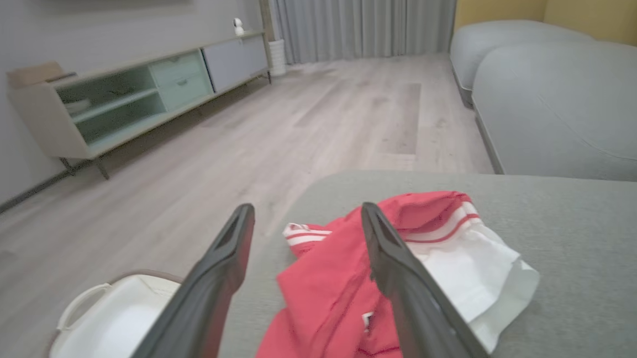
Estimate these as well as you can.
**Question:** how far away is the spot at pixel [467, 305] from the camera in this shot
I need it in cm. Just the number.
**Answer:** 18.4

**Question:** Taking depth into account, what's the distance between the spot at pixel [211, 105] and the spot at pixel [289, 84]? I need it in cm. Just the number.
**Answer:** 79.3

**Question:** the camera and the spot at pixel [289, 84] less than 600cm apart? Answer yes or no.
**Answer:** Yes

